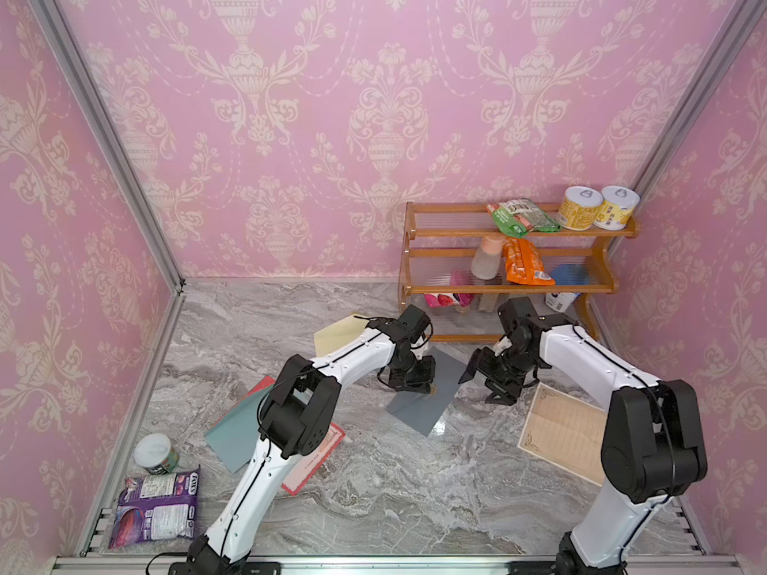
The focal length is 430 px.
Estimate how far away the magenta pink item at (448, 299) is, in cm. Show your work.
Physical size ≈ 11.6 cm
Endpoints: (425, 299), (472, 299)
Size in the image = 472 − 425 = 47 px
Depth = focal length × physical size / size in the image = 430 × 11.6 / 47 = 106.1 cm
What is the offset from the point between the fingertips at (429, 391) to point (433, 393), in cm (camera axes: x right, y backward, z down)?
1.0, -0.4, 0.6
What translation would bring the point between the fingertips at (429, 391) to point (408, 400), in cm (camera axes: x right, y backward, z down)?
-5.0, 1.1, 1.8
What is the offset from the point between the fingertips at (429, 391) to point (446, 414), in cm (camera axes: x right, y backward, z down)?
3.4, 2.9, 4.6
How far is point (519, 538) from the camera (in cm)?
80.6
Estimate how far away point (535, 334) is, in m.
0.686
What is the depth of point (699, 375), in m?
0.865
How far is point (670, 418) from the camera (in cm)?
52.4
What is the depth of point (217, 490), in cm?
86.4
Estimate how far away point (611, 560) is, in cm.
62.6
